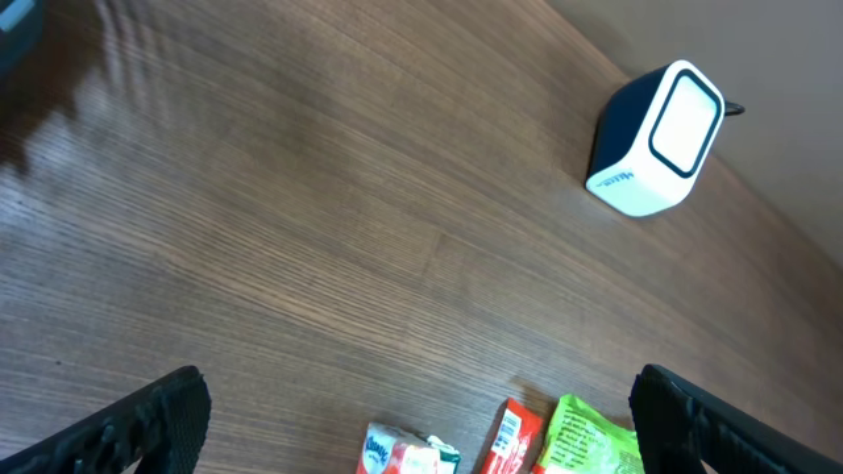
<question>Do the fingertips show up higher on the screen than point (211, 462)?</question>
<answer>Yes.</answer>
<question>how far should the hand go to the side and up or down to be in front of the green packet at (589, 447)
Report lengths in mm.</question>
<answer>Centering the claw on the green packet at (589, 447) means moving it 135 mm right and 230 mm down.</answer>
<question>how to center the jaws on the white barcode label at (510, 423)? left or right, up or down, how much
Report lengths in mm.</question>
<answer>The gripper is lined up with the white barcode label at (510, 423) once it moves 69 mm right and 205 mm down.</answer>
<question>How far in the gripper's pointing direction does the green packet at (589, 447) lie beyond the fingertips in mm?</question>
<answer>The green packet at (589, 447) lies ahead of the gripper tips, along the gripper axis, by 163 mm.</answer>
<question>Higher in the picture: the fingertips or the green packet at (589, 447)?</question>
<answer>In the picture, the fingertips appear higher than the green packet at (589, 447).</answer>
